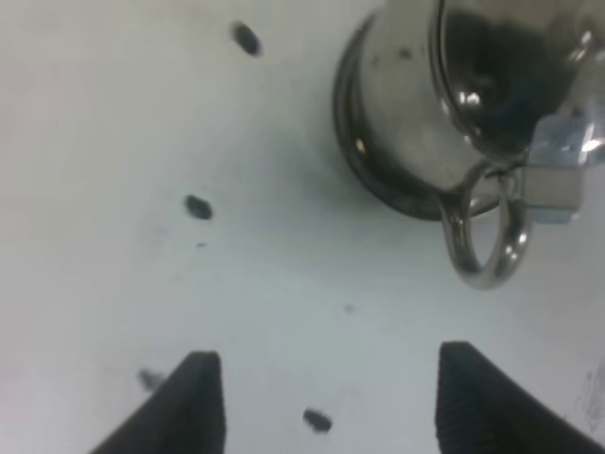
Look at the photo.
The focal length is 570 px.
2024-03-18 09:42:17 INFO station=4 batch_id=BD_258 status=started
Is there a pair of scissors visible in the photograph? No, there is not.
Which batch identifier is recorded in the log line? BD_258
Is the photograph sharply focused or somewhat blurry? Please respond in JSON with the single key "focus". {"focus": "somewhat blurry"}
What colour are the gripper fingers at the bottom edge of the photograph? The gripper fingers are black.
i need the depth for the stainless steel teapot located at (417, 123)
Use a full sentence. From the viewpoint of this photo, the stainless steel teapot located at (417, 123) is 18.6 cm away.
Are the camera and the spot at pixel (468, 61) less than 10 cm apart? No.
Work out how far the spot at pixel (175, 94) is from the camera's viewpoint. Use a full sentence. Relative to the camera, the spot at pixel (175, 94) sits at a depth of 22.6 cm.
